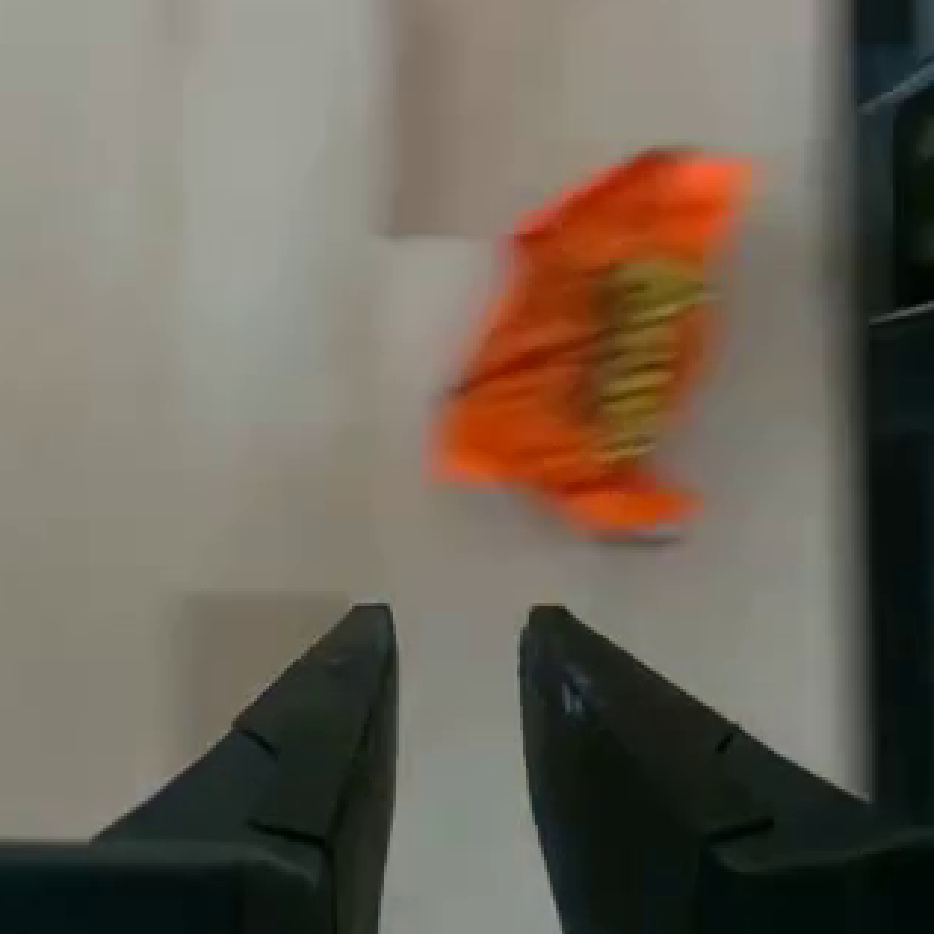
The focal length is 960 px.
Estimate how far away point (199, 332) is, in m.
0.186
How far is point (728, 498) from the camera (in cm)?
19.2
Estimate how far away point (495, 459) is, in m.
0.172
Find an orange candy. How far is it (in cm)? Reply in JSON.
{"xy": [589, 347], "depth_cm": 17.2}
